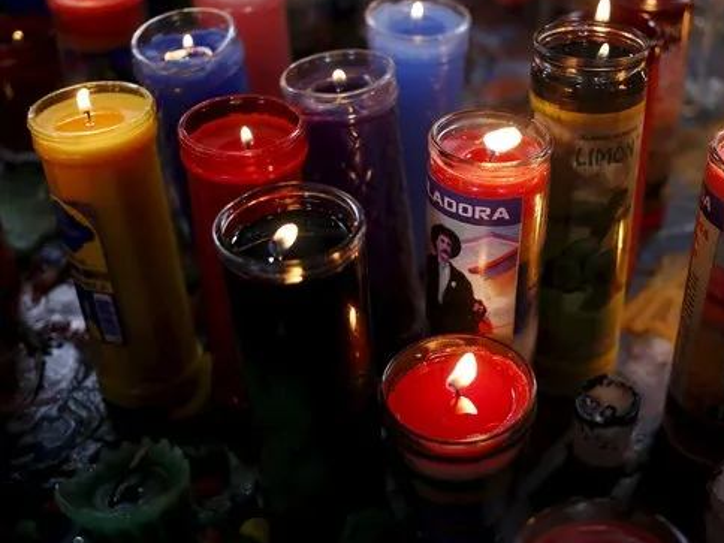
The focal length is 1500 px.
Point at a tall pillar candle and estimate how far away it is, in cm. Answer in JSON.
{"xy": [585, 192], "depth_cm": 74.7}
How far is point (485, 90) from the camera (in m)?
1.043
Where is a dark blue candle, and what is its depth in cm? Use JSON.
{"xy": [365, 174], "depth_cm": 77.7}
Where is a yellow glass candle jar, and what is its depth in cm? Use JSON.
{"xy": [120, 244], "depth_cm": 75.4}
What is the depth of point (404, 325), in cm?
83.5
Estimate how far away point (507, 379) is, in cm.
70.8
